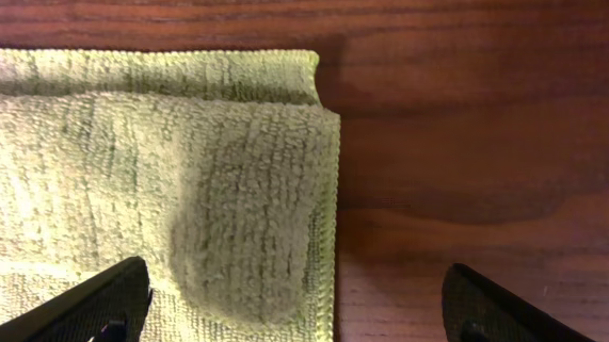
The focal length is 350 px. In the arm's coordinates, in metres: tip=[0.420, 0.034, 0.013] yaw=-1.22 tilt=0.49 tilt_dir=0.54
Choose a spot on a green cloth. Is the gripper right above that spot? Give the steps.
Green cloth: at (153, 157)
Spot straight below the gripper: (295, 280)
Offset right in the image ~ -0.044 m
Offset up in the image ~ 0.036 m
Image right, in the arm's axes = (cos(yaw), sin(yaw)) = (cos(-1.22), sin(-1.22)) = (0.344, -0.939)
Image up, in the arm's axes = (-sin(yaw), cos(yaw)) = (0.939, 0.344)
Move = offset right * image right + offset up * image up = -0.044 * (0.344, -0.939) + 0.036 * (0.939, 0.344) = (0.019, 0.054) m
Target = tip + move = (0.420, 0.034) + (0.019, 0.054) = (0.439, 0.088) m
Length of the move = sqrt(0.019**2 + 0.054**2) = 0.057 m
Lined up (within 0.02 m)? 0.057 >= 0.02, so no
